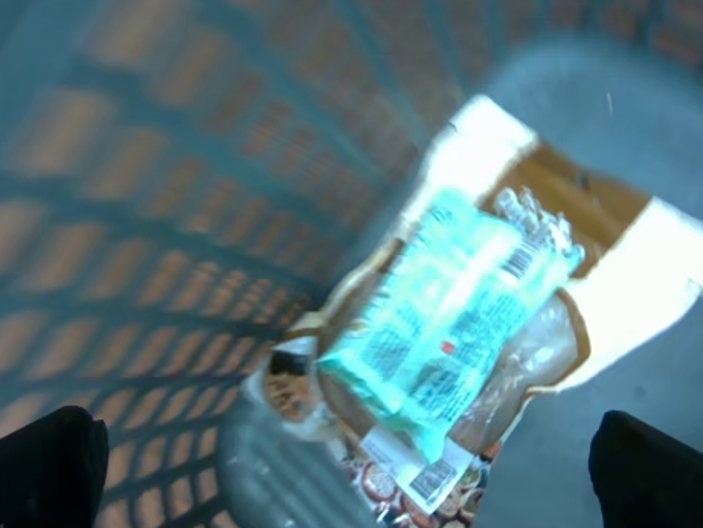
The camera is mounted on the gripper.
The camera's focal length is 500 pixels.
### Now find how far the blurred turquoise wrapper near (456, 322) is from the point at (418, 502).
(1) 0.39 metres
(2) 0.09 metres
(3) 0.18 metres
(2) 0.09 metres

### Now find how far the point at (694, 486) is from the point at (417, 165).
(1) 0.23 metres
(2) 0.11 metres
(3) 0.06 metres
(1) 0.23 metres

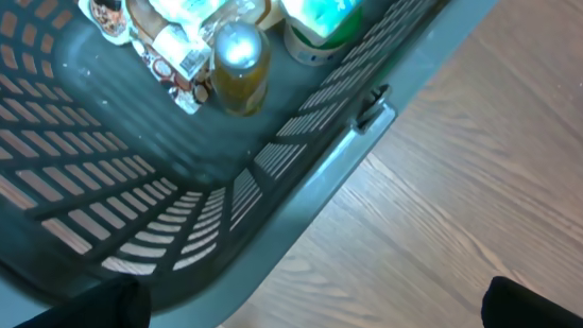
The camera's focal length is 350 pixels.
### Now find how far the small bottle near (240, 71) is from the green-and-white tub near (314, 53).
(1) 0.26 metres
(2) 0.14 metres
(2) 0.14 metres

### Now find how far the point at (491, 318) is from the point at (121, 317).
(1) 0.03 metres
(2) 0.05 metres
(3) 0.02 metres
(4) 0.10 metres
(4) 0.10 metres

